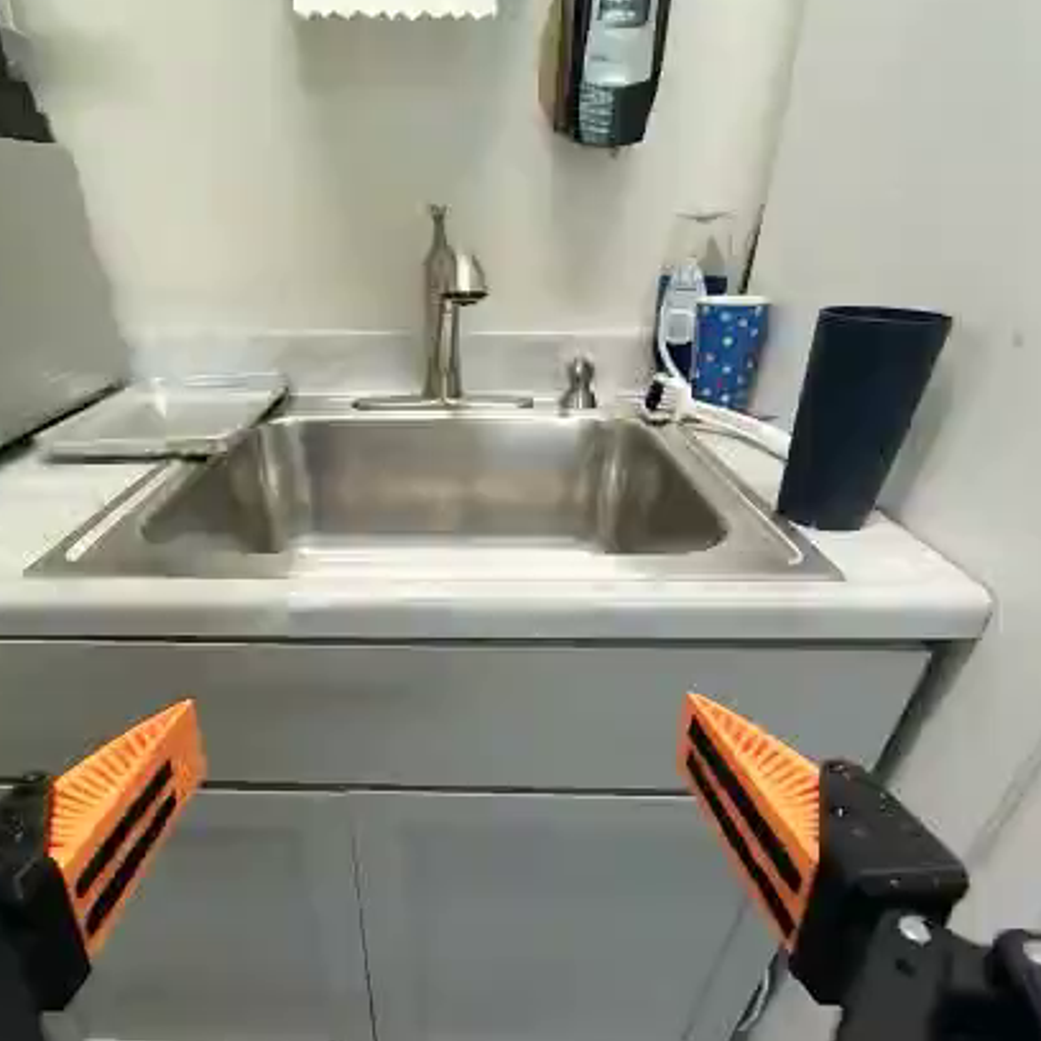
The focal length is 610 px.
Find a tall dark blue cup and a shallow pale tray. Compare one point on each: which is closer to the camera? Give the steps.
Tall dark blue cup: pixel (866, 417), depth ≈ 47.2 cm
Shallow pale tray: pixel (162, 417), depth ≈ 79.2 cm
Compare the depths: 47.2 < 79.2
Answer: tall dark blue cup
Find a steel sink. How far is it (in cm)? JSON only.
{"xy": [450, 488], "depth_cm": 87.8}
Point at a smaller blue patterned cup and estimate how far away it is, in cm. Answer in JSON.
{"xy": [730, 348], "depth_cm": 75.9}
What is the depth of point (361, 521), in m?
0.899
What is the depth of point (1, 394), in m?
0.655
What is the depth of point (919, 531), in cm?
50.6
